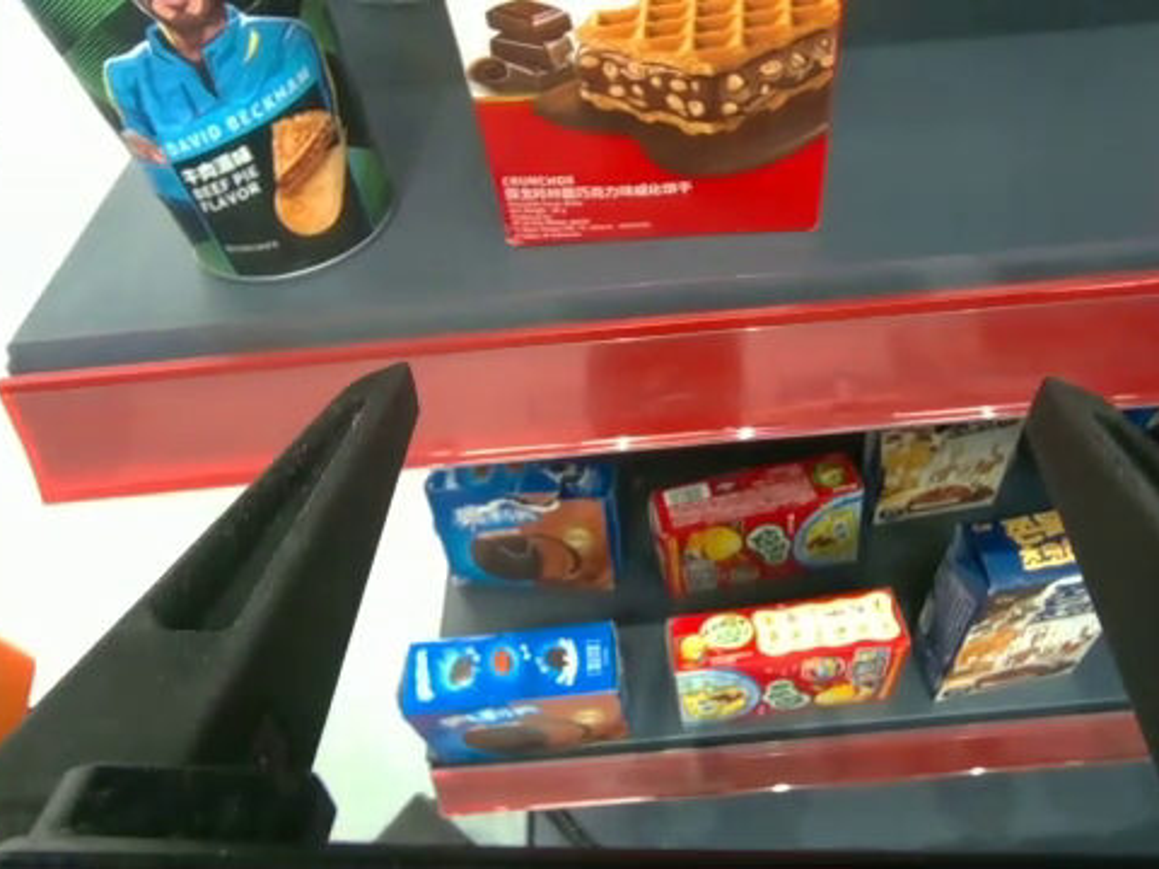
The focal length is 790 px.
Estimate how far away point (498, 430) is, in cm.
24.1
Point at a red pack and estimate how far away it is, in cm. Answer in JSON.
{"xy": [759, 522], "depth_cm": 56.3}
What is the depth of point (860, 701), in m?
0.519
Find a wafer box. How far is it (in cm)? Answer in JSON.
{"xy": [650, 100], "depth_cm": 20.6}
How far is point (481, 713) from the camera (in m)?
0.481
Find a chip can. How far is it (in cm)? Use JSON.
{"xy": [216, 80], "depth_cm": 20.1}
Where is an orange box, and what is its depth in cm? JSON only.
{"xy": [807, 652], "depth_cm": 47.4}
